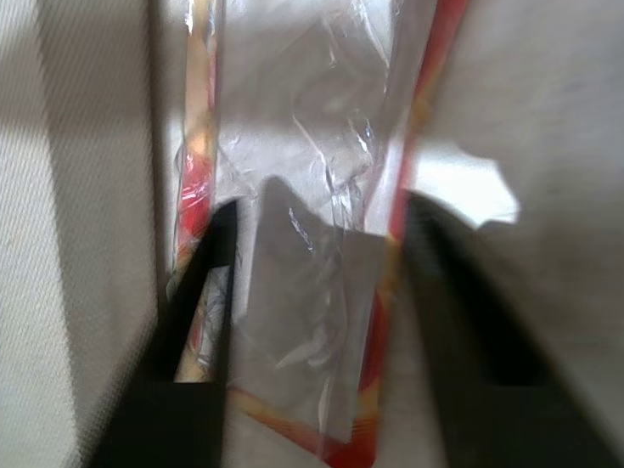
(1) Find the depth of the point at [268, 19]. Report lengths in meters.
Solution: 0.135m.
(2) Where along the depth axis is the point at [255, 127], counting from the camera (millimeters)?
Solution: 144mm.
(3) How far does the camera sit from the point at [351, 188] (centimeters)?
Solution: 14.0cm.
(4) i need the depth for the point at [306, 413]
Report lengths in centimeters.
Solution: 16.0cm.
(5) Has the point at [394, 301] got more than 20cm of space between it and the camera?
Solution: No.
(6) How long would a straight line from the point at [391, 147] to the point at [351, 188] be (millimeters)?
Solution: 15mm.
